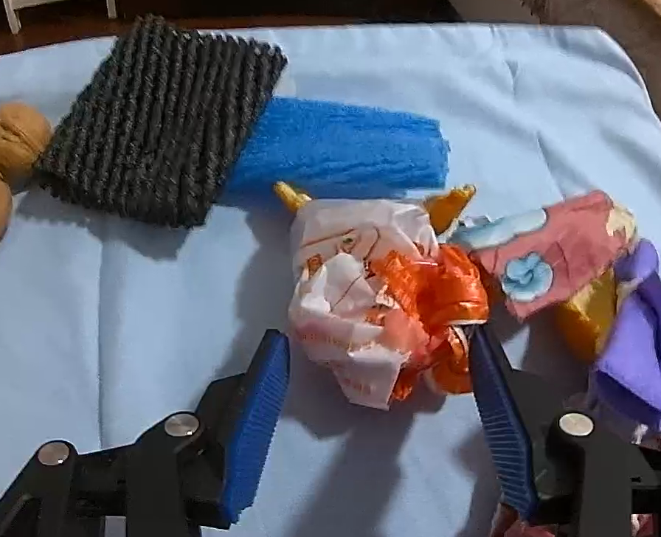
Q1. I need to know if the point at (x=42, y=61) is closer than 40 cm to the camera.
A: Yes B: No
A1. A

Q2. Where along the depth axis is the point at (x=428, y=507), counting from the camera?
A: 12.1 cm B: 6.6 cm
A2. A

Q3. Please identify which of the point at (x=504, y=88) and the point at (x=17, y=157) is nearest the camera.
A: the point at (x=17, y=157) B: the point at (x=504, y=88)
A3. A

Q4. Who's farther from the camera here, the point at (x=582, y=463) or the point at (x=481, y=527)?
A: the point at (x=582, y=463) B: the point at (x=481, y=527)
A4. B

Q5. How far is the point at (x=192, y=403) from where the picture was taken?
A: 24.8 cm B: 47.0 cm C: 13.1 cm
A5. C

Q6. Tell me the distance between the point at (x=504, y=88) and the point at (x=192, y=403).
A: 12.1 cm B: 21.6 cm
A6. B

